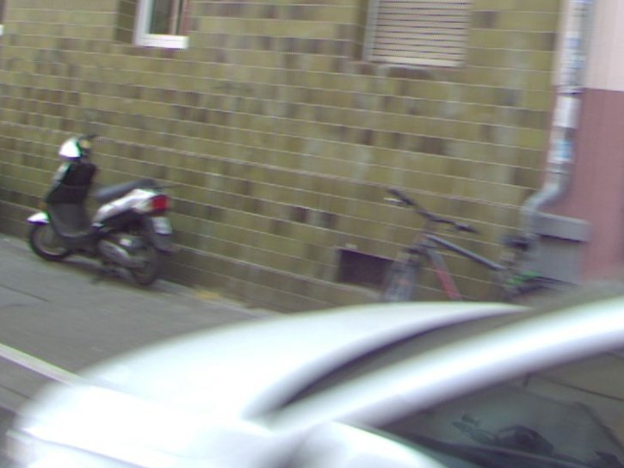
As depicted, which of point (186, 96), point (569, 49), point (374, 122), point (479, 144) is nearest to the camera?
point (569, 49)

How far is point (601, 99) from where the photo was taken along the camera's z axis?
509 cm

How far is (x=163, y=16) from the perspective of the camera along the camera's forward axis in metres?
8.30

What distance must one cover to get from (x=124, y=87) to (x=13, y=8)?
195 centimetres

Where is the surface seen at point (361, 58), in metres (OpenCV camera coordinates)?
(0.38, -1.28, 6.38)

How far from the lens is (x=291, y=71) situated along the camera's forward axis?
6.67 metres

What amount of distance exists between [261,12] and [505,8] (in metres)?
2.21

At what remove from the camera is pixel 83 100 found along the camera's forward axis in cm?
829

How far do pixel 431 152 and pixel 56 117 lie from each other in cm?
423

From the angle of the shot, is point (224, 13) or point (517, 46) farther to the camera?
point (224, 13)

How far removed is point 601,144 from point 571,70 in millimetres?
481

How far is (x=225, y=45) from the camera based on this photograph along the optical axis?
23.4 ft

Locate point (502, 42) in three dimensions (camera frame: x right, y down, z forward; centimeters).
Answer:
(127, -123, 550)

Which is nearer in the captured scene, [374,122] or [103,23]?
[374,122]

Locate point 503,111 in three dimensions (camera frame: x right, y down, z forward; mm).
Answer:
(1281, -781, 5498)

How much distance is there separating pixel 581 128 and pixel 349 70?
6.23 feet

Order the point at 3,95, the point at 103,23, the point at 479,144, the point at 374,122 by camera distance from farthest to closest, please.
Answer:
1. the point at 3,95
2. the point at 103,23
3. the point at 374,122
4. the point at 479,144

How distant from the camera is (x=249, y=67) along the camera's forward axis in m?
6.95

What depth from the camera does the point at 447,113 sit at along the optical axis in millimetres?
5786

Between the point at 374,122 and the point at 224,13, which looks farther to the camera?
the point at 224,13

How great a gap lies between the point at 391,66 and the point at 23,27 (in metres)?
4.53

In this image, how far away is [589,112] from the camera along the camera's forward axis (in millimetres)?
5138

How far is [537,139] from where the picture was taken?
17.5 ft
